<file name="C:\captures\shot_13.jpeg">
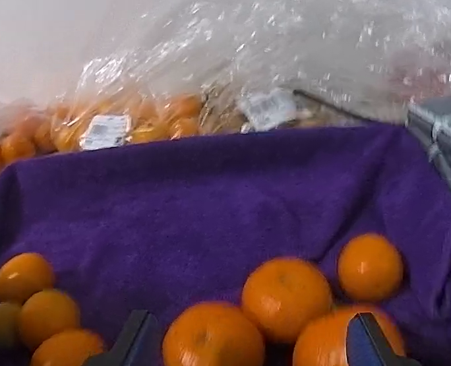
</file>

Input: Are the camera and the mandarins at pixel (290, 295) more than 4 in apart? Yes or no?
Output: yes
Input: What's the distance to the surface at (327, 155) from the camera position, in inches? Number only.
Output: 10.9
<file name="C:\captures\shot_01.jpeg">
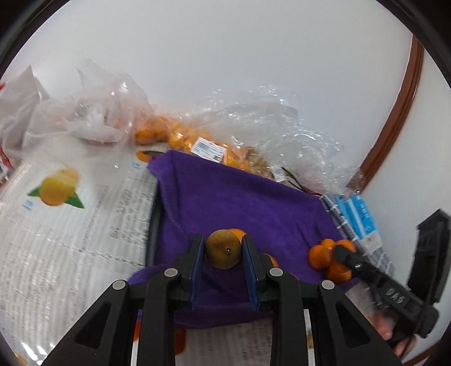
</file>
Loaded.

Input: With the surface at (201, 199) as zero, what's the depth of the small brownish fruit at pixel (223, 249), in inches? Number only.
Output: -4.9
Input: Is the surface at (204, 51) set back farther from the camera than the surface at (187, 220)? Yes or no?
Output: yes
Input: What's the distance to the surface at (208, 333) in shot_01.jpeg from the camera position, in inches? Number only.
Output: 4.6
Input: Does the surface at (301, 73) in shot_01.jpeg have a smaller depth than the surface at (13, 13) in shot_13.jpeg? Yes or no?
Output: yes
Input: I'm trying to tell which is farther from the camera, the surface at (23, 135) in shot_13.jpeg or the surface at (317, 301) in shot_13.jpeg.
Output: surface at (23, 135) in shot_13.jpeg
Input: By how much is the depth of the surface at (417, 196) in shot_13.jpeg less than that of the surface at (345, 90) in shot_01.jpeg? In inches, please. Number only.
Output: 5.5
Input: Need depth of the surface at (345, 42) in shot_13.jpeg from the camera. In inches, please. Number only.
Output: 14.3
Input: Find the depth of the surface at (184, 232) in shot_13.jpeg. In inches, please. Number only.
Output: 10.1
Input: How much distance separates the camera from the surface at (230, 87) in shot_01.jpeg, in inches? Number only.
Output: 13.1
